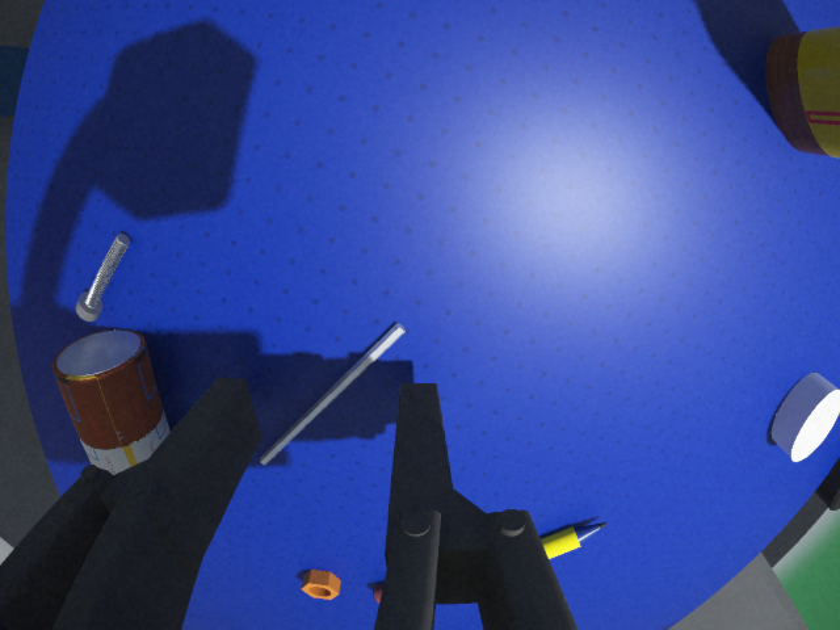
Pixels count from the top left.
Before approaching the cap @ column 806, row 416, the arm must first move 7.9 inches to the right and 0.8 inches down.
Compared with the jaws, the nut @ column 323, row 582 is off to the left.
The lateral offset of the bolt @ column 91, row 299 from the gripper fingertips is 3.1 inches to the left.
